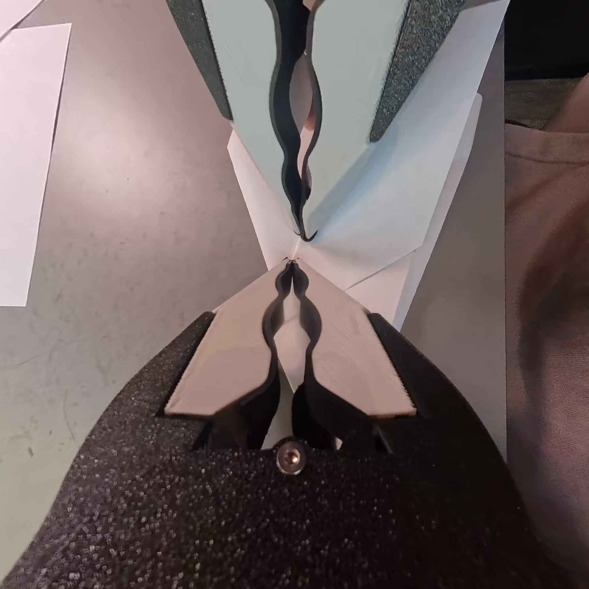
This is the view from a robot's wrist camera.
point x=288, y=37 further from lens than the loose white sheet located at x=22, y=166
No.
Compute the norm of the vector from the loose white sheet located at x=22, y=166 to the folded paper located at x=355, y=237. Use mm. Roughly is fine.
240
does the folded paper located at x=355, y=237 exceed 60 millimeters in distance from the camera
Yes.
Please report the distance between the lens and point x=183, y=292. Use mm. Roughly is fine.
161
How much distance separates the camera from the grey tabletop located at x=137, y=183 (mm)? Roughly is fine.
175
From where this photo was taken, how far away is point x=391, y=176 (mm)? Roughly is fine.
153
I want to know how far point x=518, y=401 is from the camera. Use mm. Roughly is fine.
154
